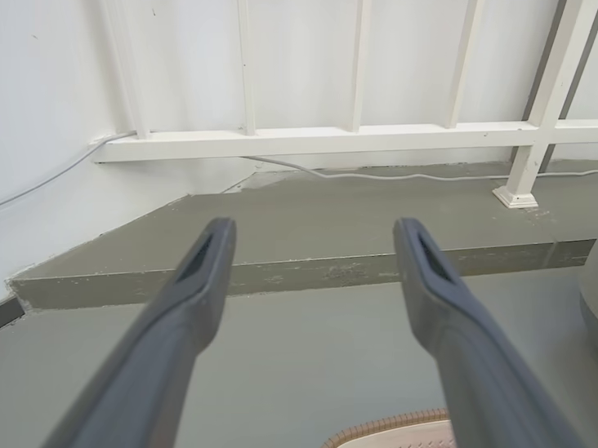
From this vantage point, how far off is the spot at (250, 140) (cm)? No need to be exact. 73 centimetres.
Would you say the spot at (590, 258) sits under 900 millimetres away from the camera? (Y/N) Y.
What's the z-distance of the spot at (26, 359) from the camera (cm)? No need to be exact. 65 centimetres.
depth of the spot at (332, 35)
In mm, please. 874 millimetres.
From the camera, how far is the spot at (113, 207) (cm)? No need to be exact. 78 centimetres.
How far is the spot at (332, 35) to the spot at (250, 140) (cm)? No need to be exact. 35 centimetres.
